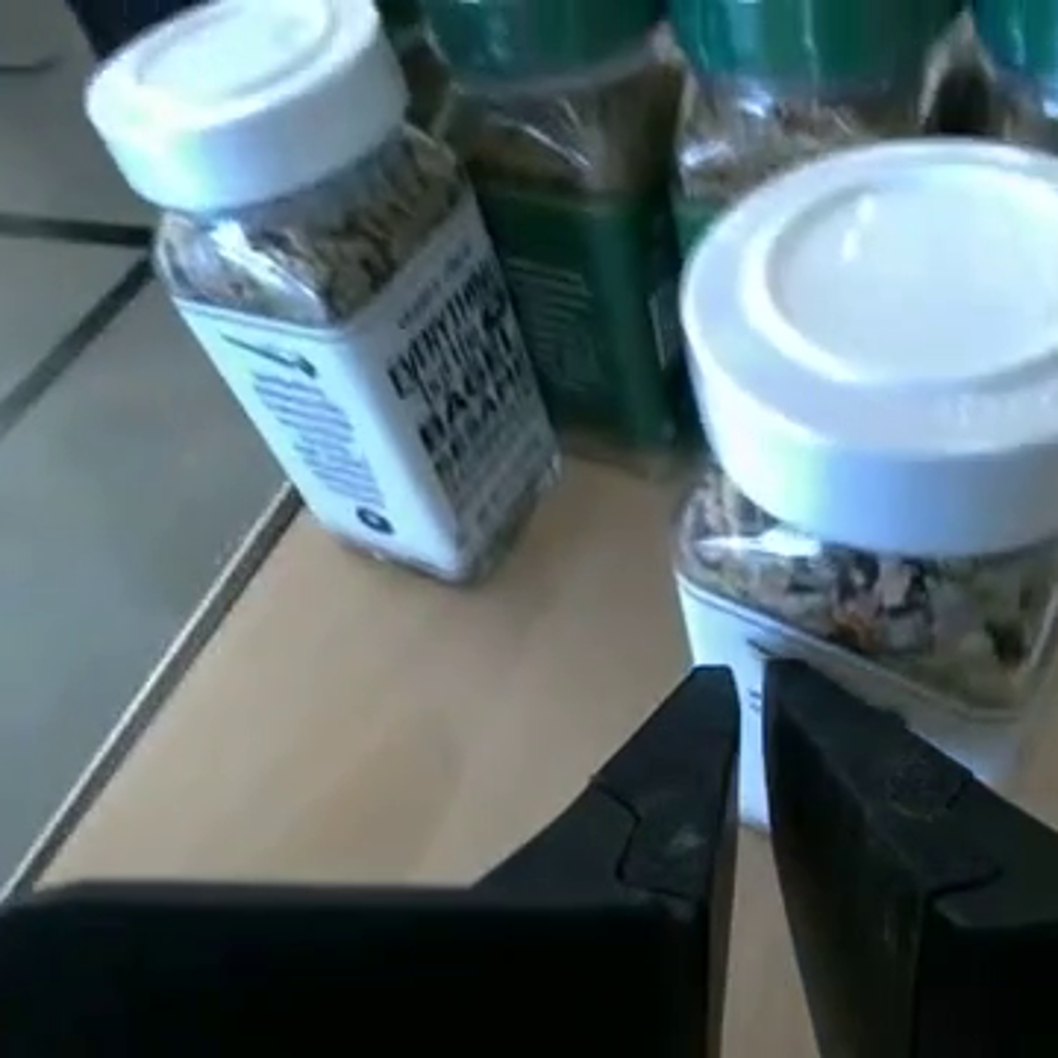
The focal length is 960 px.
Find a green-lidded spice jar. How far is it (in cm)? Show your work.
Pixel: (803, 89)
Edge pixels: (680, 126), (921, 126)
Apparent size = 921 - 680 = 241 px
Physical size ≈ 3.7 cm
Distance from the camera = focal length * physical size / apparent size = 960 * 3.7 / 241 = 14.7 cm
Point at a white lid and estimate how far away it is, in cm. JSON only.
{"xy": [941, 292], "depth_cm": 8.6}
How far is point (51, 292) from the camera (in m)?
1.963
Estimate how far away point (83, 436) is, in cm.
164.9
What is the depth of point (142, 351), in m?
1.782
